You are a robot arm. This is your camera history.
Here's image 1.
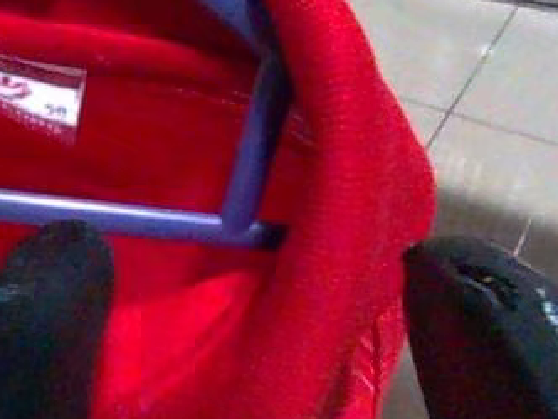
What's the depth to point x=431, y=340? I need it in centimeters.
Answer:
9.6 cm
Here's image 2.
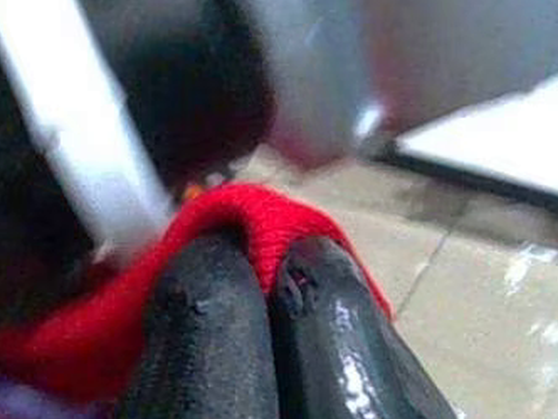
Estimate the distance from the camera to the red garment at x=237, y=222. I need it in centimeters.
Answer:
8.5 cm
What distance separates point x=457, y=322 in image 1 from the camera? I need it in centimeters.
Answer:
8.6 cm
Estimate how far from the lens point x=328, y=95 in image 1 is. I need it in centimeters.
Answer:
10.4 cm
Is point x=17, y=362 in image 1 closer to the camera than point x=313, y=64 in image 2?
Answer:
yep
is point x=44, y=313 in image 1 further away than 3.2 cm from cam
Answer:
yep
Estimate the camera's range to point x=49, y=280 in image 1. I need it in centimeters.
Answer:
7.9 cm
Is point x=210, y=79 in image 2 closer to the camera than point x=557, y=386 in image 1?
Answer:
nope
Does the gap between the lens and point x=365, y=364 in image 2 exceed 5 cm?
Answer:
yep
